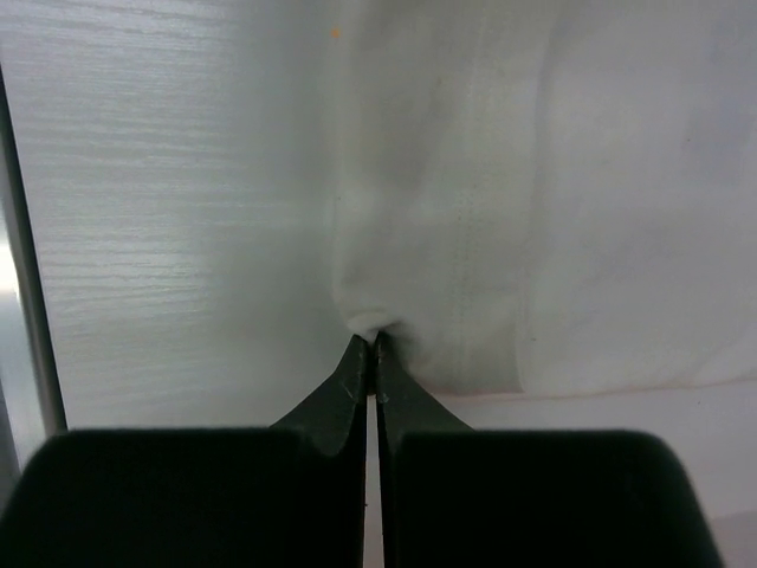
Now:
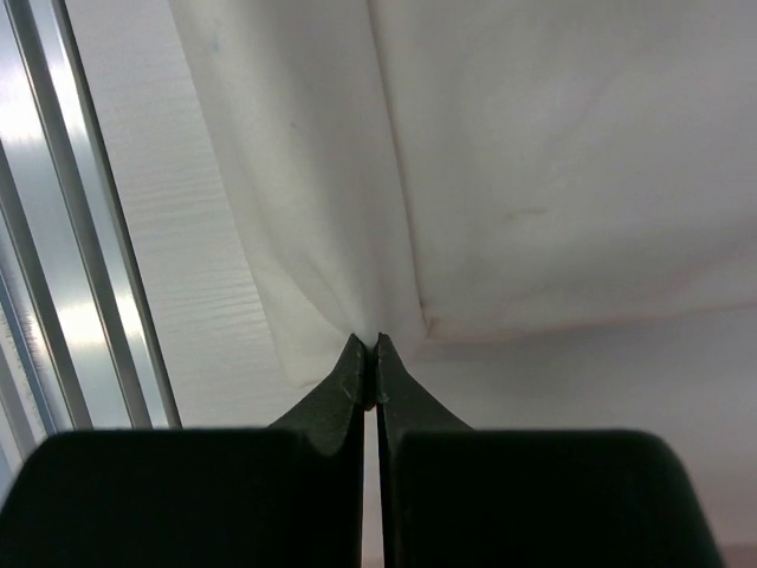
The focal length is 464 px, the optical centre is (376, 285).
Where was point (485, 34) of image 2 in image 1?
[551, 36]
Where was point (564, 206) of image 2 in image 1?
[584, 231]
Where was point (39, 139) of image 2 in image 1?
out of view
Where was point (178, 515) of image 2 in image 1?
on the gripper
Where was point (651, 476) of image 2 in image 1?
on the gripper
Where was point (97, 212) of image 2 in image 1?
out of view
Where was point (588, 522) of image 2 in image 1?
on the gripper
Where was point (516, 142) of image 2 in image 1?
[556, 158]
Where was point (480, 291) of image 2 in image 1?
[494, 310]
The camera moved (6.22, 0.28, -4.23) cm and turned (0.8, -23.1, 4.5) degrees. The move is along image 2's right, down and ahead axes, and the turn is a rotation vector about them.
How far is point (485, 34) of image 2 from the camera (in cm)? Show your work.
Match in image 1: (551, 36)
Lens distortion: small
With the camera's turn undone = (551, 36) rotated by (-0.8, 23.1, -4.5) degrees = (788, -49)
Parallax in x = 788 - 485 = 303 px
Pixels from centre = 788 - 376 = 412 px
Depth = (focal length * move right - pixels from centre * move ahead) / parallax = (464 * 6.22 - 412 * (-4.23)) / 303 = (2886.08 - (-1742.76)) / 303 = 4628.84 / 303 = 15.3 cm
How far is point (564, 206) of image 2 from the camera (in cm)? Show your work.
Match in image 1: (584, 231)
Lens distortion: small
With the camera's turn undone = (584, 231) rotated by (-0.8, 23.1, -4.5) degrees = (869, 190)
Parallax in x = 869 - 564 = 305 px
Pixels from centre = 869 - 376 = 493 px
Depth = (focal length * move right - pixels from centre * move ahead) / parallax = (464 * 6.22 - 493 * (-4.23)) / 305 = (2886.08 - (-2085.39)) / 305 = 4971.47 / 305 = 16.3 cm
